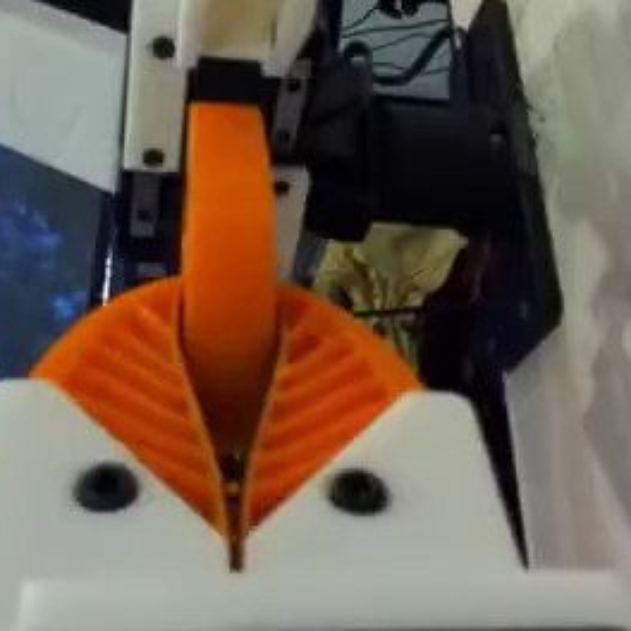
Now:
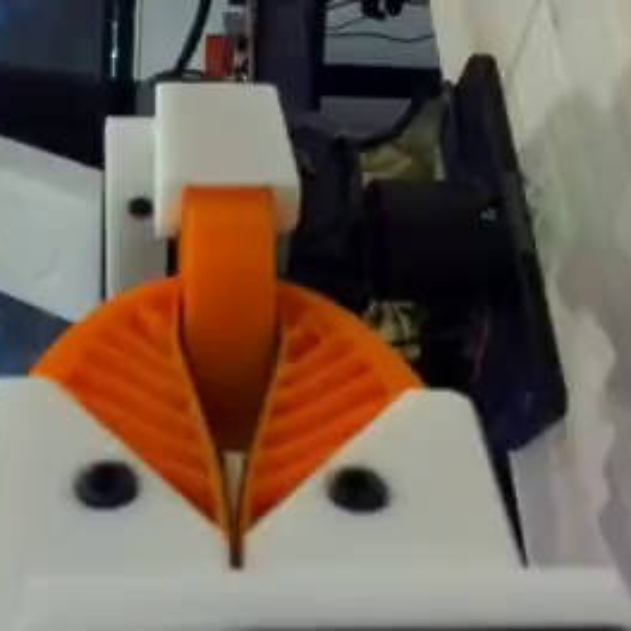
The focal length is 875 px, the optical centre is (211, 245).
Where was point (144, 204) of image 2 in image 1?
[166, 44]
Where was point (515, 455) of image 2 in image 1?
[510, 377]
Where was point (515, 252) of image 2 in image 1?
[517, 173]
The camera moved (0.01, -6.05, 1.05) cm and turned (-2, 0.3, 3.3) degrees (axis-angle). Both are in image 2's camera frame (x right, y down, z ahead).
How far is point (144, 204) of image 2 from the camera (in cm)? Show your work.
Match in image 1: (166, 44)
Lens distortion: small
Without the rotation = (166, 44) rotated by (2, -0.3, -3.3) degrees = (149, 15)
Parallax in y = 15 - 204 = -189 px
Pixels from centre = 15 - 245 = -230 px
Depth = (focal length · move down - pixels from centre · move ahead) / parallax = (875 · (-6.05) - (-230) · 1.05) / (-189) = (-5293.75 - (-241.5)) / (-189) = -5052.25 / (-189) = 26.7 cm
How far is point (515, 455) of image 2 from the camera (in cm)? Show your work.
Match in image 1: (510, 377)
Lens distortion: small
Without the rotation = (510, 377) rotated by (2, -0.3, -3.3) degrees = (510, 329)
Parallax in y = 329 - 455 = -126 px
Pixels from centre = 329 - 245 = 84 px
Depth = (focal length · move down - pixels from centre · move ahead) / parallax = (875 · (-6.05) - 84 · 1.05) / (-126) = (-5293.75 - 88.2) / (-126) = -5381.95 / (-126) = 42.7 cm
